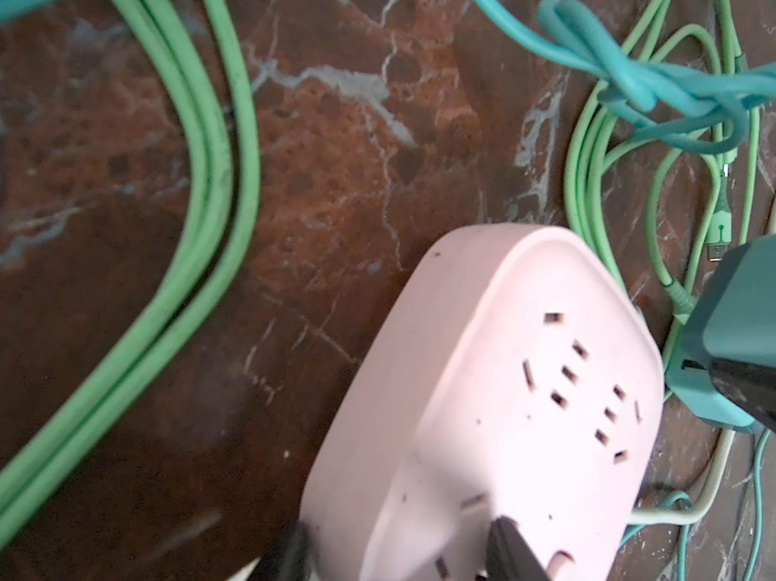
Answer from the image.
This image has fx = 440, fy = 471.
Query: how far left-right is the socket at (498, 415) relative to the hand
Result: right by 2.3 centimetres
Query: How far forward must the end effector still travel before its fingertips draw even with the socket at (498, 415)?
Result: around 1.0 centimetres
